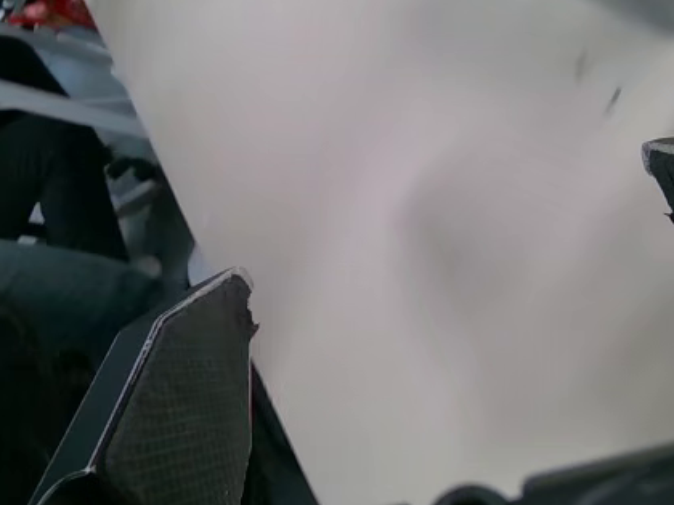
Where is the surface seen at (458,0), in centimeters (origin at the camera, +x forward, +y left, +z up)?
(16.0, -3.2, 6.7)

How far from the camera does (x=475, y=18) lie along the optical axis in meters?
0.155

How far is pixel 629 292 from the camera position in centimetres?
11.8

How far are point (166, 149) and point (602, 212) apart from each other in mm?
163

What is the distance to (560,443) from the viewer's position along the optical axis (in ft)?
0.399

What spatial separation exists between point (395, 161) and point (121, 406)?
0.106m

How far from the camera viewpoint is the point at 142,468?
72 millimetres

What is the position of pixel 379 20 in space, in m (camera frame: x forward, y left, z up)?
(0.177, -0.012, 0.067)

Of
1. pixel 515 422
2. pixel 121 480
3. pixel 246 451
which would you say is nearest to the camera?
pixel 121 480

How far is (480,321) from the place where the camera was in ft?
0.453

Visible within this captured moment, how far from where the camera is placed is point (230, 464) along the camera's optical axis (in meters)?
0.089

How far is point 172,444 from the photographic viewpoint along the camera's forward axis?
0.256ft

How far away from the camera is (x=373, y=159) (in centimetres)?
16.8

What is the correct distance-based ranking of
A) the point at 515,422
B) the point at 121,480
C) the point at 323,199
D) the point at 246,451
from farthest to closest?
the point at 323,199 → the point at 515,422 → the point at 246,451 → the point at 121,480

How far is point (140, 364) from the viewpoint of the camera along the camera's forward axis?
0.077 metres

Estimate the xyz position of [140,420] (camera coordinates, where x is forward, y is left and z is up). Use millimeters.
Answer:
(74, 22, -19)

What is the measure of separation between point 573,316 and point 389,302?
4.6 centimetres

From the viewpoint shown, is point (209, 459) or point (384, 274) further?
point (384, 274)

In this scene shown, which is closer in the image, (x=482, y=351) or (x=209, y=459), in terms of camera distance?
(x=209, y=459)

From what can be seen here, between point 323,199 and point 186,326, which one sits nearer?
point 186,326

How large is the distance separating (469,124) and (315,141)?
0.051m

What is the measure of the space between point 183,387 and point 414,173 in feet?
0.302

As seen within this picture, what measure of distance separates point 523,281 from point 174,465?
0.084 m
